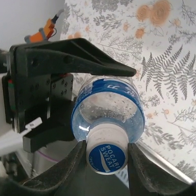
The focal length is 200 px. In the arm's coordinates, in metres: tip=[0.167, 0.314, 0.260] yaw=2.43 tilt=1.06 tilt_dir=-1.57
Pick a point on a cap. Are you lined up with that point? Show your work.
Cap: pixel (106, 153)
Where the gripper would land if it went straight down: (108, 145)
Gap right in the image ≈ 0.026 m
Gap up in the image ≈ 0.005 m (measured in the arm's xy plane; from this camera angle, the point appears below the landing spot)
Image right, in the arm's axes = (cos(yaw), sin(yaw)) = (cos(2.43), sin(2.43)) = (-0.757, 0.653)
Image up, in the arm's axes = (-sin(yaw), cos(yaw)) = (-0.653, -0.757)
Move = gap right × image right + gap up × image up = 0.026 × (-0.757, 0.653) + 0.005 × (-0.653, -0.757) = (-0.023, 0.013) m
New position = tip + move = (0.167, 0.314) + (-0.023, 0.013) = (0.144, 0.327) m
Length of the move = √((-0.023)² + 0.013²) = 0.026 m
Lined up (within 0.02 m)? 0.026 ≥ 0.02, so no
